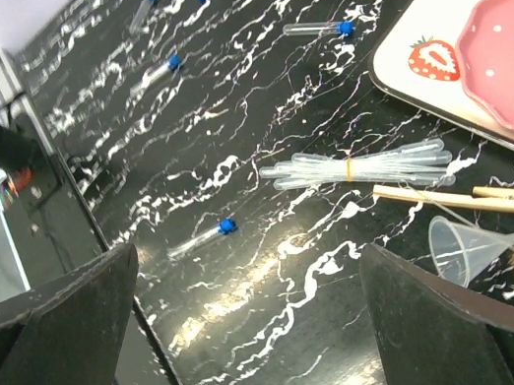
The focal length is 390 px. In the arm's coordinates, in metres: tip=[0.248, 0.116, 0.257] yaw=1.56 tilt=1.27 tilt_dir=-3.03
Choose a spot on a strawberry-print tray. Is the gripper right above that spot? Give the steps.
Strawberry-print tray: pixel (417, 62)
Going straight down, the gripper lands at: (344, 312)
Gap right in the image ~ 0.102 m
Gap up in the image ~ 0.253 m
Image right, in the arm's axes = (cos(yaw), sin(yaw)) = (cos(1.56), sin(1.56)) = (0.011, 1.000)
Image up, in the arm's axes = (-sin(yaw), cos(yaw)) = (-1.000, 0.011)
Move = gap right * image right + gap up * image up = 0.102 * (0.011, 1.000) + 0.253 * (-1.000, 0.011) = (-0.252, 0.105) m
Target = tip + move = (0.248, 0.116) + (-0.252, 0.105) = (-0.004, 0.221) m
Length of the move = sqrt((-0.252)**2 + 0.105**2) = 0.273 m
Lined up (within 0.02 m)? 0.273 >= 0.02, so no
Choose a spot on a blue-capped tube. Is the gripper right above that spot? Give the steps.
Blue-capped tube: pixel (224, 226)
Going straight down, the gripper lands at: (344, 312)
Gap right in the image ~ -0.123 m
Gap up in the image ~ 0.097 m
Image right, in the arm's axes = (cos(yaw), sin(yaw)) = (cos(1.56), sin(1.56)) = (0.011, 1.000)
Image up, in the arm's axes = (-sin(yaw), cos(yaw)) = (-1.000, 0.011)
Move = gap right * image right + gap up * image up = -0.123 * (0.011, 1.000) + 0.097 * (-1.000, 0.011) = (-0.098, -0.122) m
Target = tip + move = (0.248, 0.116) + (-0.098, -0.122) = (0.150, -0.006) m
Length of the move = sqrt((-0.098)**2 + (-0.122)**2) = 0.156 m
Lined up (within 0.02 m)? 0.156 >= 0.02, so no
